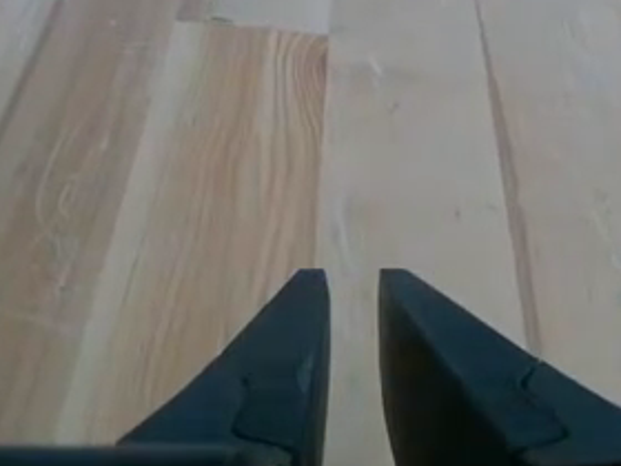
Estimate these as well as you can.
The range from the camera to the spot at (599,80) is 7.7in.
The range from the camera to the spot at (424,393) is 3.2in.
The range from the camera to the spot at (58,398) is 5.2in.
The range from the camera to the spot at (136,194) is 6.3in.
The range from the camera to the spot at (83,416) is 5.2in.
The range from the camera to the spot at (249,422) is 2.4in.
